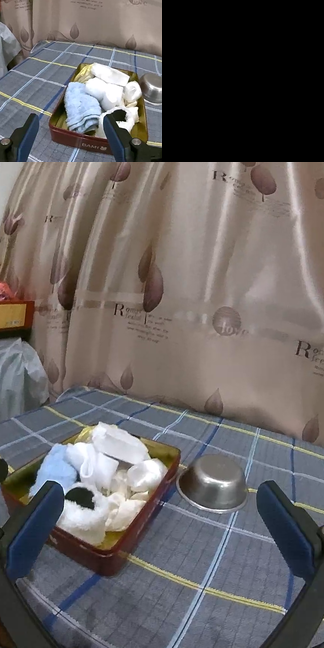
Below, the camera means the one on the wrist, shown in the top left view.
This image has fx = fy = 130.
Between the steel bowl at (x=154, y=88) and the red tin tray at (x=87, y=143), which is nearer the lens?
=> red tin tray
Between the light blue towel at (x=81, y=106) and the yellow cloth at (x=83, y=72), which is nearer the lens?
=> light blue towel
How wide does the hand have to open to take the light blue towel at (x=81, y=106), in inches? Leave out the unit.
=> 2.7
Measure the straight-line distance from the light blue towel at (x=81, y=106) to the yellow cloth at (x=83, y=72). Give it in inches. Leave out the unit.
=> 3.9
